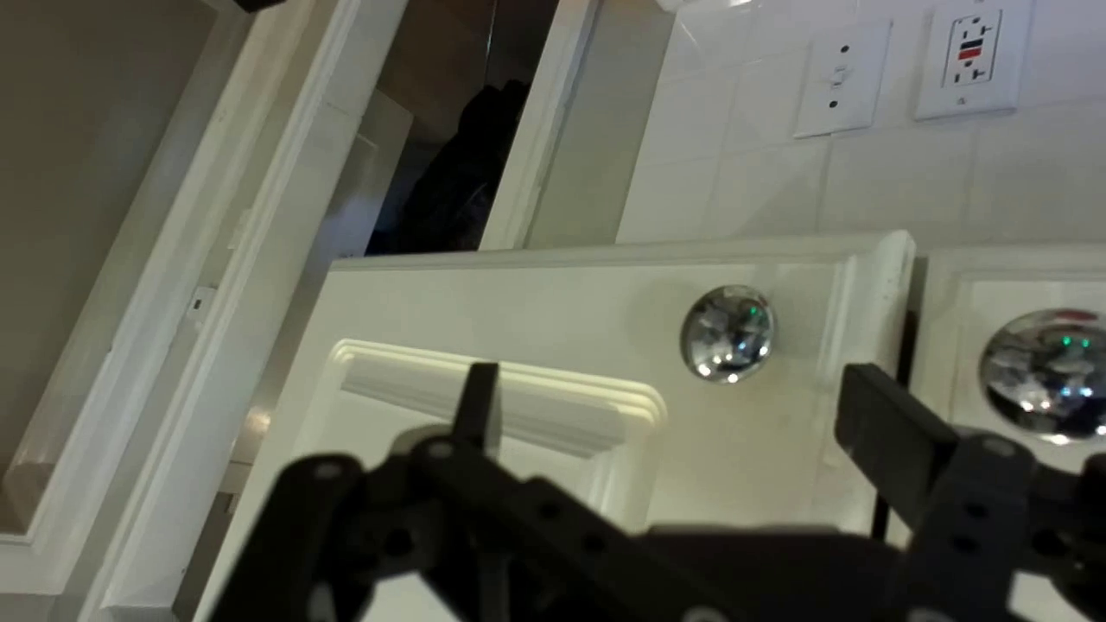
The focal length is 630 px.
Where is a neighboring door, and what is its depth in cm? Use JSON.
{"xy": [957, 319], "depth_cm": 17.6}
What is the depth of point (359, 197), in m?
3.219
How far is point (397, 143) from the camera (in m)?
3.392
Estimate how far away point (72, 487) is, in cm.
154.3
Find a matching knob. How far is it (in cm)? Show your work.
Location: (1050, 375)
Edges: (1042, 310), (1042, 439)
Size in the image = 439 - 310 = 129 px
Actual size ~ 3.0 cm
Depth = focal length * actual size / size in the image = 630 * 3.0 / 129 = 14.7 cm
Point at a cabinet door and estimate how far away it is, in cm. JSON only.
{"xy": [752, 441], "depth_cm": 19.0}
